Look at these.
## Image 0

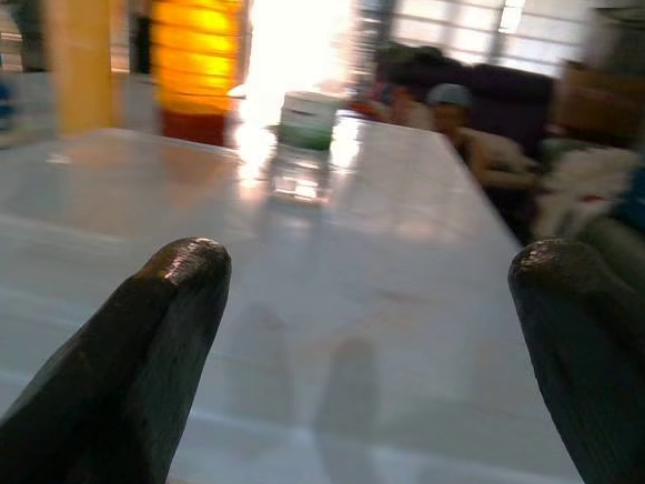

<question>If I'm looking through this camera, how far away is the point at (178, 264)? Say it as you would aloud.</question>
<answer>eight centimetres</answer>
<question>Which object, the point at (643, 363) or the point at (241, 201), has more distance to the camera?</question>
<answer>the point at (241, 201)</answer>
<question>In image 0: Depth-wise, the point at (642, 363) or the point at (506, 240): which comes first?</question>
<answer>the point at (642, 363)</answer>
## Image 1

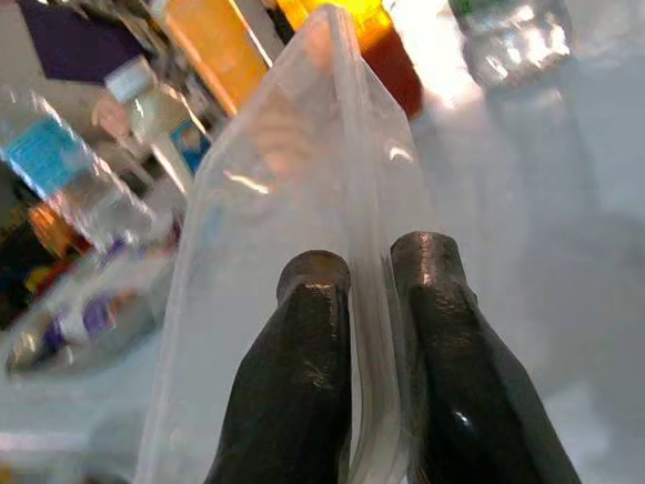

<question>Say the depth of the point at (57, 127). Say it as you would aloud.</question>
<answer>forty-two centimetres</answer>
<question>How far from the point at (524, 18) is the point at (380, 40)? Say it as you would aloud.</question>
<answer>nine centimetres</answer>
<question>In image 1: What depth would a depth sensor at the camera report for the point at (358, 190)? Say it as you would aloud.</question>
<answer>eleven centimetres</answer>
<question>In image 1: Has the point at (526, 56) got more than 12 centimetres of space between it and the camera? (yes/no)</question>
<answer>yes</answer>
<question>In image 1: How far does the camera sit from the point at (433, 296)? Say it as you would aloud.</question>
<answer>seven centimetres</answer>
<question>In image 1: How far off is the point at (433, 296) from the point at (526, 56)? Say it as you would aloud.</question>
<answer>twenty-five centimetres</answer>
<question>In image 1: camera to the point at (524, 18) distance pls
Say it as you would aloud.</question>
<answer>twenty-five centimetres</answer>
